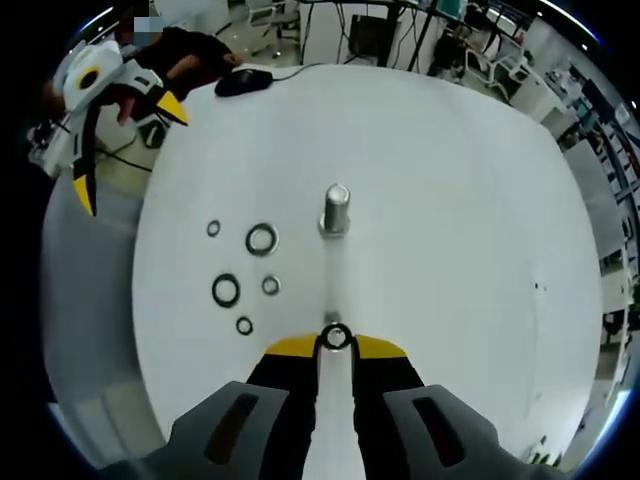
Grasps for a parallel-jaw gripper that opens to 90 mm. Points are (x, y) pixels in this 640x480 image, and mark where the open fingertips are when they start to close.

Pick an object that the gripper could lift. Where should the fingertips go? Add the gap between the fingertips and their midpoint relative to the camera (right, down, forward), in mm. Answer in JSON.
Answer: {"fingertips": [[311, 206], [361, 217]], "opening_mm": 43, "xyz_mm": [8, -27, 181]}

